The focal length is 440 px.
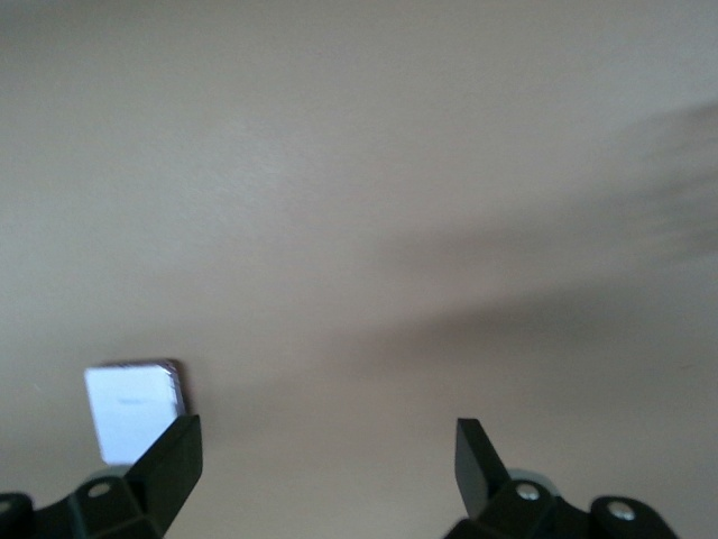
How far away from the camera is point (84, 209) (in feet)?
1.13

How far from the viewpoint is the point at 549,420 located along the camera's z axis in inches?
13.36

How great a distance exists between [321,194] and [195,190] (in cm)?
9.8

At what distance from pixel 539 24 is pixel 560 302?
0.20 meters

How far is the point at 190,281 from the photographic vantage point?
1.138 ft

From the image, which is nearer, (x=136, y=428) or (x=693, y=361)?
(x=693, y=361)

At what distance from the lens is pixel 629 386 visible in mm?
330

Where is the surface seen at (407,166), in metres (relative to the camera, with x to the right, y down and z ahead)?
(0.034, -0.076, 0.317)

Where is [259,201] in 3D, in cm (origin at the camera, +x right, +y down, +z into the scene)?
(-7.8, -5.3, 33.1)

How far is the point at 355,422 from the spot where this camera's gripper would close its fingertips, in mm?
201

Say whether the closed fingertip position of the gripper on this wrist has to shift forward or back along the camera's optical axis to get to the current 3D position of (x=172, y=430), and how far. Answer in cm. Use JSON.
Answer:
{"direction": "back", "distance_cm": 2.9}

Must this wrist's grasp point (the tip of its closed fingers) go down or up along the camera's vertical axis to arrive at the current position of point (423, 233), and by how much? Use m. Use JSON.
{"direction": "up", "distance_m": 0.088}

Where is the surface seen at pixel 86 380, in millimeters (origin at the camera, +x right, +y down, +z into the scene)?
(-225, 89, 353)

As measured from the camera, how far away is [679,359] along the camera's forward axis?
0.32m

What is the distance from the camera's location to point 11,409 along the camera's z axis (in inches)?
15.01

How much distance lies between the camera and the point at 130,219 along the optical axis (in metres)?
0.34

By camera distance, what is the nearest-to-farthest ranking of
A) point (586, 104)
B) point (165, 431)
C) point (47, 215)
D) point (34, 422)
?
point (165, 431) → point (586, 104) → point (47, 215) → point (34, 422)

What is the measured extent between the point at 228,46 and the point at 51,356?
0.973 ft

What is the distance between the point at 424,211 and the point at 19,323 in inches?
13.88

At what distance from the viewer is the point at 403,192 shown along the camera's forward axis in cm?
32.1

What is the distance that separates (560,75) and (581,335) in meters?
0.19

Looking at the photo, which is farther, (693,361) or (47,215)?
(47,215)

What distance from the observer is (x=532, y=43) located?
0.30m

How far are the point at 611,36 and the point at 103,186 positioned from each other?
1.273 feet

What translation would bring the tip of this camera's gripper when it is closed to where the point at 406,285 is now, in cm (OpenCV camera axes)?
(4.5, -4.9, 16.8)

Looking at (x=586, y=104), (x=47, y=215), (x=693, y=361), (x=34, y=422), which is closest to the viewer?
(x=586, y=104)
